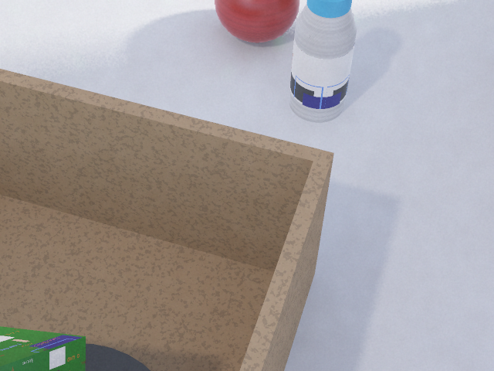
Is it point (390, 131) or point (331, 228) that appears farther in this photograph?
point (390, 131)

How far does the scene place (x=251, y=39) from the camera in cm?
64.1

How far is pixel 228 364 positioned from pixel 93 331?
8.5cm

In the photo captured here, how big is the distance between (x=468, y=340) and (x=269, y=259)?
0.131 meters

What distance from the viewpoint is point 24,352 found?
31.9 cm

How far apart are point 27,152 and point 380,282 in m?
0.237

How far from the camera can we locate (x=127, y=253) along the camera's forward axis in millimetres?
533

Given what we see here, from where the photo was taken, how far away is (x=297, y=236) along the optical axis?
402 millimetres

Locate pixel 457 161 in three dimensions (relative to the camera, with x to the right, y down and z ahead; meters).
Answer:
(0.151, -0.017, 0.591)

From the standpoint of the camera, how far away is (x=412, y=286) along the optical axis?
0.527 metres

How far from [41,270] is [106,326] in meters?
0.060

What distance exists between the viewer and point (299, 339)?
502 millimetres

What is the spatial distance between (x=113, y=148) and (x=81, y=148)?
22 mm

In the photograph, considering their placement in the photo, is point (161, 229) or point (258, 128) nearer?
point (161, 229)

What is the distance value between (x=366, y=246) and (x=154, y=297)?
0.144 m

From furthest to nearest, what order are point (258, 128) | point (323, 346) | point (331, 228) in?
point (258, 128) → point (331, 228) → point (323, 346)

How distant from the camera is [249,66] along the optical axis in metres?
0.648

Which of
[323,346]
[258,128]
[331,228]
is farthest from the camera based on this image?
[258,128]

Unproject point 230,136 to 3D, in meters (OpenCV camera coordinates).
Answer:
(-0.009, -0.026, 0.441)

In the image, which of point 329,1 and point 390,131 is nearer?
point 329,1

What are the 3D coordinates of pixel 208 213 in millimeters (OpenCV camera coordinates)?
(-24, 17, 500)

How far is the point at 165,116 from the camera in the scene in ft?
1.473

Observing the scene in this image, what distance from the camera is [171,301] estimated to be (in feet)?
1.679
